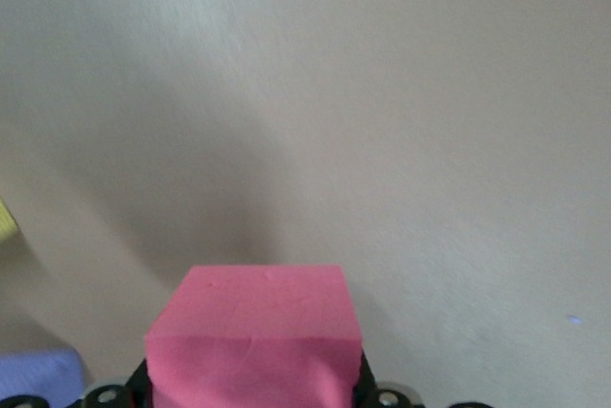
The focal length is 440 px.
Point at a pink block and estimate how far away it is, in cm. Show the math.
Location: (254, 346)
Edges: (149, 368), (358, 368)
Size in the image = 358 − 149 = 209 px
Actual size ≈ 5.6 cm
Depth = focal length × actual size ÷ size in the image = 440 × 5.6 ÷ 209 = 11.8 cm
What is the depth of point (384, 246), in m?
0.244
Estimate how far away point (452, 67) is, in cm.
22.9
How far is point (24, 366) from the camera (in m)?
0.237
